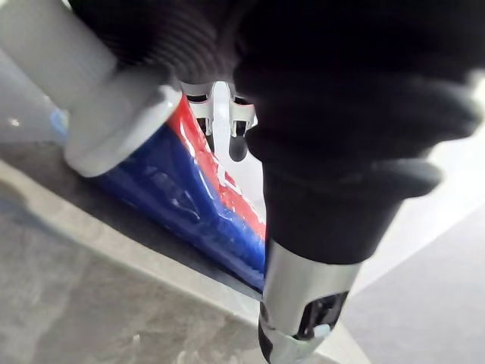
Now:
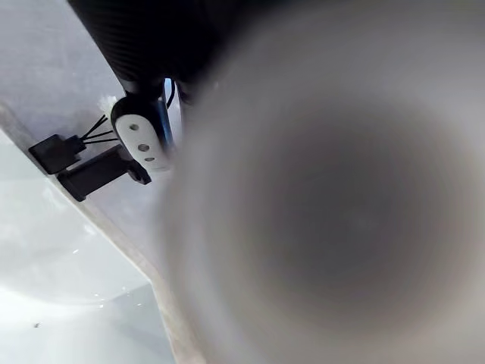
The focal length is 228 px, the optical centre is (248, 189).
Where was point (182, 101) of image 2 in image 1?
on the gripper
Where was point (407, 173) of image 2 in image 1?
out of view
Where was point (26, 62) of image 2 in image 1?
out of view
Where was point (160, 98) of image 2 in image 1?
on the gripper
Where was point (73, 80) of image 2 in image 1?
out of view
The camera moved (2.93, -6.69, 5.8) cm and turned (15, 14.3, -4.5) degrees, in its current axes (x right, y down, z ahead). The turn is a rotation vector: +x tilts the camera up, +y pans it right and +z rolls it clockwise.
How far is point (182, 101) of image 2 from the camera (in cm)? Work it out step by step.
In image 1: it moves with the camera, so can't triangulate
Estimated depth ≈ 8.7 cm
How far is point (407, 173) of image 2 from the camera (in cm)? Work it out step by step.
In image 1: out of view, so can't triangulate
Estimated depth ≈ 10.7 cm
